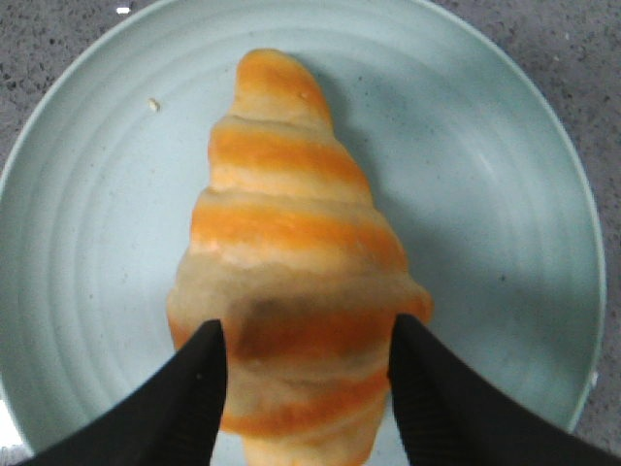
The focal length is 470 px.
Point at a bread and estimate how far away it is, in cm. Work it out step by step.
Location: (294, 259)
Endpoints: (171, 328), (383, 216)
Apparent size = √((383 − 171)² + (328 − 216)²) = 240 px
True size ≈ 7.5 cm
Depth = focal length × true size / apparent size = 470 × 7.5 / 240 = 14.7 cm
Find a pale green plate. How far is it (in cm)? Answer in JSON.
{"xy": [469, 159], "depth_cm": 18.3}
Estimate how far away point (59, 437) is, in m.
0.151
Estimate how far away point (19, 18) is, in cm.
18.2
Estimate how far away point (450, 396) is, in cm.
7.8
